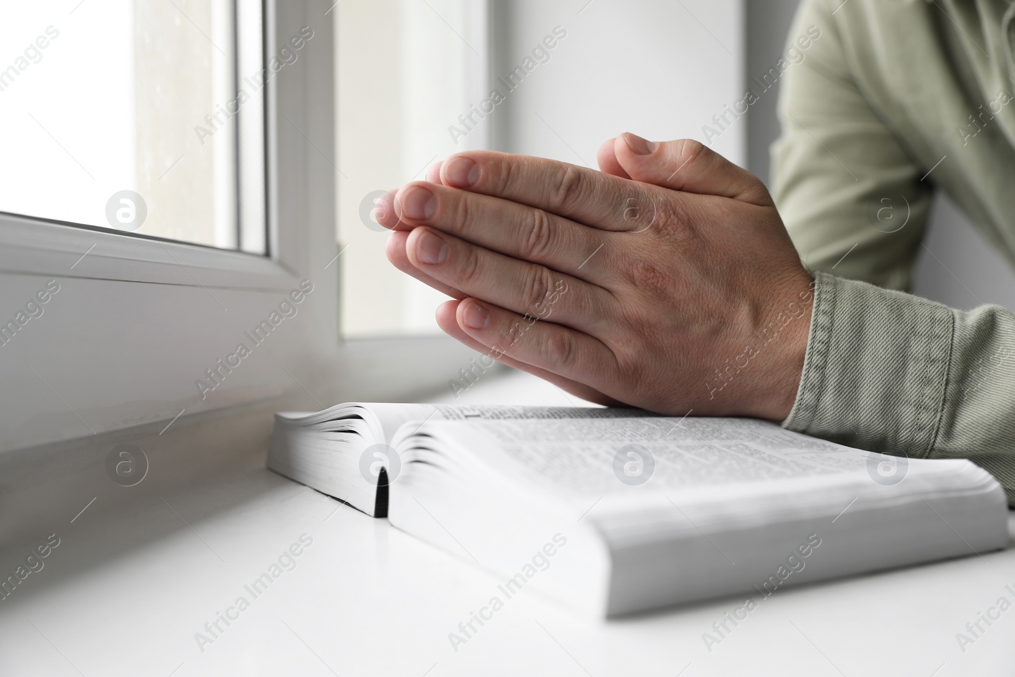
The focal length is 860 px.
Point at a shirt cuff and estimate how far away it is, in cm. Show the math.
Location: (874, 367)
Opposite edges: (870, 284), (876, 451)
Apparent span = √((876 − 870)² + (451 − 284)²) = 167 px
Actual span ≈ 7.5 cm
Distance from the camera = focal length × actual span ÷ apparent span = 860 × 7.5 ÷ 167 = 38.6 cm
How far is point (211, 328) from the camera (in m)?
0.441
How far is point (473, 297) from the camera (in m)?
0.414
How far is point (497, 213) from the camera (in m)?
0.394
